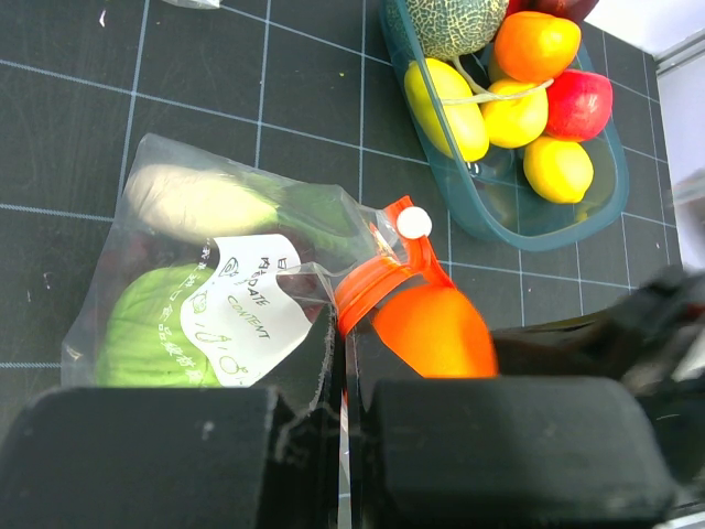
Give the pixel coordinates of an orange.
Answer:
(435, 331)

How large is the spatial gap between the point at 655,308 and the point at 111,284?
32.5 centimetres

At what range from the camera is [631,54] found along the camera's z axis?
704 mm

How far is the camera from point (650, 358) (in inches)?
6.28

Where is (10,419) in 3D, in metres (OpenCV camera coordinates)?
(-0.225, 0.100, 0.280)

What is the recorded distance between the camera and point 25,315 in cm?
29.3

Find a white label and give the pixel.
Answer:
[248, 309]

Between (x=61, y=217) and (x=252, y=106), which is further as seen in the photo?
(x=252, y=106)

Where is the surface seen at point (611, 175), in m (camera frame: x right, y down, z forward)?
(0.300, -0.106, 0.498)

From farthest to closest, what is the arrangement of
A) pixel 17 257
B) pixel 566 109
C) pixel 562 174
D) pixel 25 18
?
pixel 562 174 → pixel 566 109 → pixel 25 18 → pixel 17 257

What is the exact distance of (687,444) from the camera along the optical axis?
15.7cm

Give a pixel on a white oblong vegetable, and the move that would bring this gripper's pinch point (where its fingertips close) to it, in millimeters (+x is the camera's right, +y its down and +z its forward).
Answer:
[194,198], offset (-114, -68, 170)

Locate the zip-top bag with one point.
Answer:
(264, 215)

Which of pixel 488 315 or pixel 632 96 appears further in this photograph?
pixel 632 96

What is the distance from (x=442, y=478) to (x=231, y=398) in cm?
1.7

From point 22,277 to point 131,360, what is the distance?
0.141 meters

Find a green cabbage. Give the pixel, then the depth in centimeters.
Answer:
(138, 331), 22.8 centimeters

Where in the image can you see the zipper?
[369,281]

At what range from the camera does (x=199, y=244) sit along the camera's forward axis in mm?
304

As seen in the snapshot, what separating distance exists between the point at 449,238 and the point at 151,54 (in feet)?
1.085

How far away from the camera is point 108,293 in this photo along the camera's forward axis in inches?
12.14

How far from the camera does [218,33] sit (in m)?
0.391

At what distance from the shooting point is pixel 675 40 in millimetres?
725
